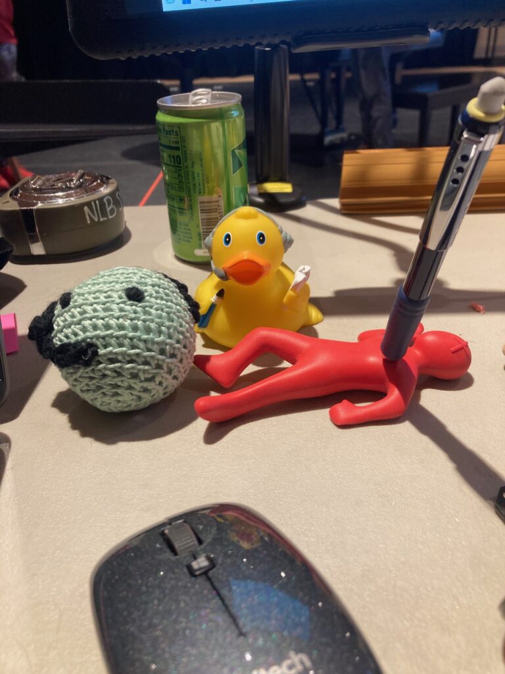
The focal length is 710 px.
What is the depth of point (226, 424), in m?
0.347
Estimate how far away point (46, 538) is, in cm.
29.8
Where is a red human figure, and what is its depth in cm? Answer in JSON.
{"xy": [330, 372], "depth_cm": 34.9}
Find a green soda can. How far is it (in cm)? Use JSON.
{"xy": [200, 164], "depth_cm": 43.7}
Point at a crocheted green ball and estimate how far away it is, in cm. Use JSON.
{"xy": [120, 337], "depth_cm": 32.7}
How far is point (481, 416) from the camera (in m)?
0.344
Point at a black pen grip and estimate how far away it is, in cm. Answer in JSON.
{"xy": [402, 325], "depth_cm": 33.0}
